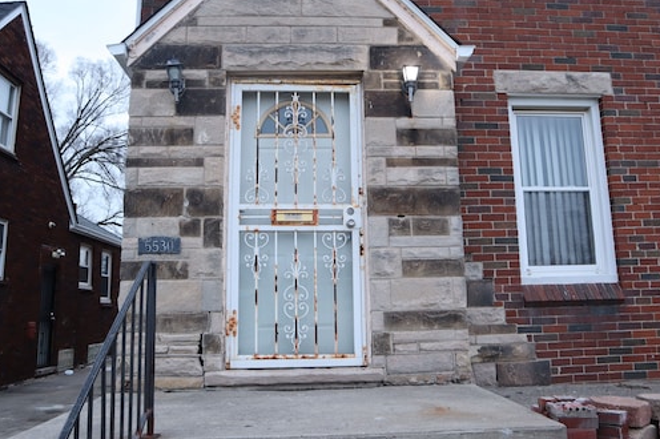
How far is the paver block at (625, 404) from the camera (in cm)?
349.6
